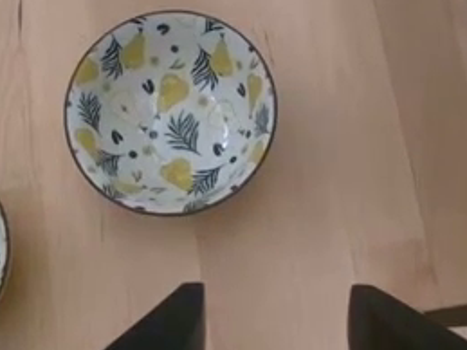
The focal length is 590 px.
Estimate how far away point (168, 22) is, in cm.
35.0
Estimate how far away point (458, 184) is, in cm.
37.5
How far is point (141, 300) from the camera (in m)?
0.374
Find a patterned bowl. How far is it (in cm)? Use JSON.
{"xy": [172, 100], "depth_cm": 38.2}
